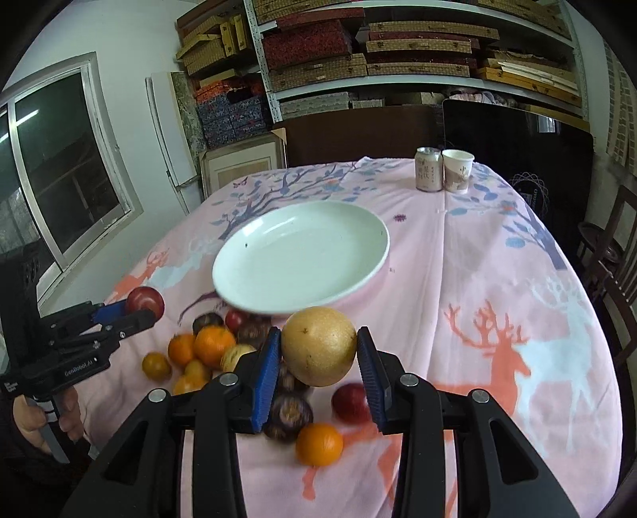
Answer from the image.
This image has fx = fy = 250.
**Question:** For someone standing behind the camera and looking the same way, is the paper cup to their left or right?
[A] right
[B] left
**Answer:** A

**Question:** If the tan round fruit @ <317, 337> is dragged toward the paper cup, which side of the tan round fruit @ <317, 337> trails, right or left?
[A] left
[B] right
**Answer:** A

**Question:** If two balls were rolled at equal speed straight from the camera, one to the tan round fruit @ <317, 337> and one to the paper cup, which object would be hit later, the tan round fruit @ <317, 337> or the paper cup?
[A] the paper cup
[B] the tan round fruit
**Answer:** A

